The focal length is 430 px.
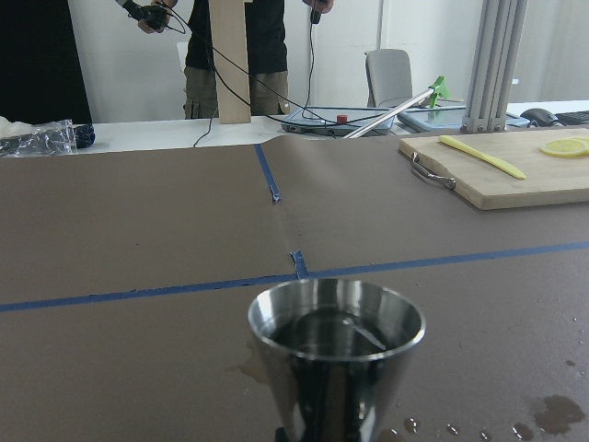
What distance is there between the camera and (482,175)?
0.51 metres

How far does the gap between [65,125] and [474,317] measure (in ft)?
3.18

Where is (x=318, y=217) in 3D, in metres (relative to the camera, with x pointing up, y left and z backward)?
(0.006, -0.025, -0.454)

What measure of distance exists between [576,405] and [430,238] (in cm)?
19.8

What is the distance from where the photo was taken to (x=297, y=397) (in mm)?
161

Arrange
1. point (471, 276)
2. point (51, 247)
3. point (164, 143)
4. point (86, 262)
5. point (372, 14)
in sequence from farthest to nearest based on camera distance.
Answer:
point (372, 14)
point (164, 143)
point (51, 247)
point (86, 262)
point (471, 276)

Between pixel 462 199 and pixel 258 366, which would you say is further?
pixel 462 199

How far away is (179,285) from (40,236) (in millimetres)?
182

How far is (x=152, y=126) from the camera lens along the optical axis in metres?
1.25

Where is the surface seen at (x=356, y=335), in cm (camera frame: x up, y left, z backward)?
(-5.0, -2.8, -19.2)

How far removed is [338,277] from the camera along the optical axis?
35.1 cm

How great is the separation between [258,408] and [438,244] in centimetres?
23.9

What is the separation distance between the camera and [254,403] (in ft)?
0.79

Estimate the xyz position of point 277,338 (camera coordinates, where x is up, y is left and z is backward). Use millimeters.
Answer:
(-49, 8, -184)

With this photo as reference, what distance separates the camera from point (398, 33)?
2510 millimetres

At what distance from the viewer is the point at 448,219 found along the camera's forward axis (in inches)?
17.53

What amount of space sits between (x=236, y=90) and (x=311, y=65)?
1395 mm

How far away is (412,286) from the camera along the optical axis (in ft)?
1.11

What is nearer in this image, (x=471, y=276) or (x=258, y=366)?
(x=258, y=366)

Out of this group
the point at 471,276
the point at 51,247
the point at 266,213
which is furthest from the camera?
the point at 266,213

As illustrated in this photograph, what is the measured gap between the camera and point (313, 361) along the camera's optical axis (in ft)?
0.50

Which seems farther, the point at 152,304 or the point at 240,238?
the point at 240,238

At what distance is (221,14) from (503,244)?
1021mm
